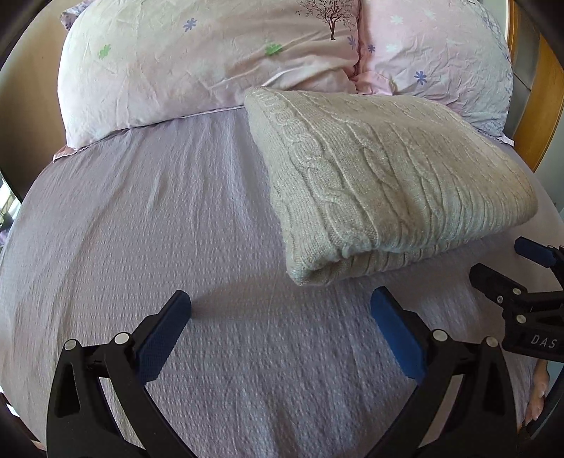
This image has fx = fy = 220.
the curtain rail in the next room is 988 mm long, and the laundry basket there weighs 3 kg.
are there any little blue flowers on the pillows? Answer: yes, there are small blue flowers printed on them.
Estimate depth: point x=207, y=137. Give it in m. Format: JSON Answer: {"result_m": 0.210}
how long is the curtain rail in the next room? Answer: the curtain rail is 988 mm long.
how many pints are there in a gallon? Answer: there are 8 pints in a gallon.
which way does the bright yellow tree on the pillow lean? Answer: the tree on the pillow isn't bright yellow, it's a dark brownish one with bare branches.
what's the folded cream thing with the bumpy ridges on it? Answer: it's a piece of chunky knitwear, like a folded sweater or blanket.
nearer the camera? point x=274, y=398 or the lilac bed sheet located at x=158, y=229
Format: JSON Answer: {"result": "point x=274, y=398"}
